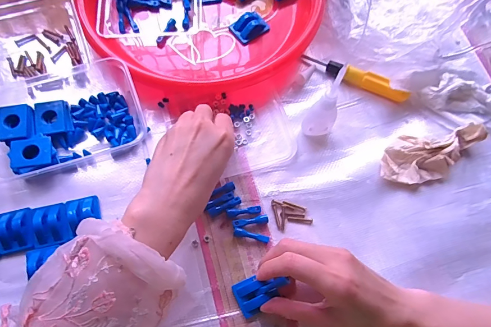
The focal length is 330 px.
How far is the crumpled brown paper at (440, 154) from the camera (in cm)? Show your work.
Opposite edges: (382, 155), (486, 138)
Physical size ≈ 11.5 cm
Apparent size = √((486 - 382)² + (155 - 138)²) = 105 px
Distance from the camera = focal length · physical size / apparent size = 330 · 11.5 / 105 = 36.1 cm
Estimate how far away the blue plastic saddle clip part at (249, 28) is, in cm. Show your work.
Opposite edges: (236, 39), (262, 18)
Physical size ≈ 4.3 cm
Apparent size = √((262 - 236)² + (39 - 18)²) = 33 px
Distance from the camera = focal length · physical size / apparent size = 330 · 4.3 / 33 = 43.0 cm
